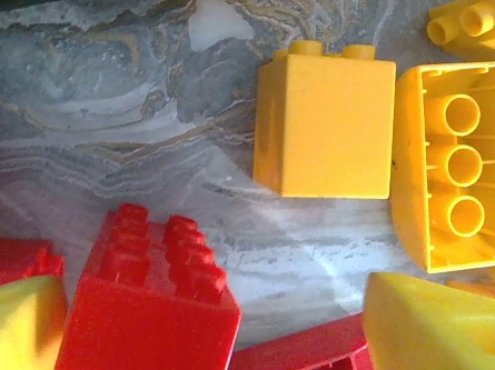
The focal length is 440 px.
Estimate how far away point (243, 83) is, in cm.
14.7
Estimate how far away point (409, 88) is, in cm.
13.5
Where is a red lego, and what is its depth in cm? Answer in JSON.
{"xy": [155, 318], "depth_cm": 8.0}
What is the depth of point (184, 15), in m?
0.144
